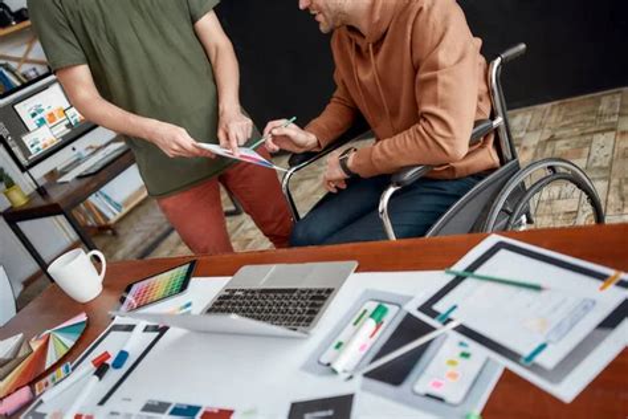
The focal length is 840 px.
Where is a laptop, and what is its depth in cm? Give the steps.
Pixel: (265, 301)
Endpoints: (117, 314), (355, 267)
Apparent span = √((355 - 117)² + (314 - 267)²) = 243 px
Actual span ≈ 44.3 cm
Distance = focal length · actual span / apparent span = 840 · 44.3 / 243 = 153.1 cm
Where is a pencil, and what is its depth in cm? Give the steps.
Pixel: (496, 280)
Endpoints: (445, 271), (546, 288)
Apparent span = √((546 - 445)² + (288 - 271)²) = 102 px
Actual span ≈ 16.2 cm
Distance = focal length · actual span / apparent span = 840 · 16.2 / 102 = 133.4 cm
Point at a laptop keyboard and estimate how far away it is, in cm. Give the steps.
Pixel: (273, 305)
Endpoints: (211, 305), (323, 304)
Apparent span = √((323 - 211)² + (305 - 304)²) = 112 px
Actual span ≈ 20.4 cm
Distance = focal length · actual span / apparent span = 840 · 20.4 / 112 = 153.0 cm
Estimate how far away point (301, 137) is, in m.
2.102
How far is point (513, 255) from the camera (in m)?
1.392
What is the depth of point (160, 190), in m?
2.200
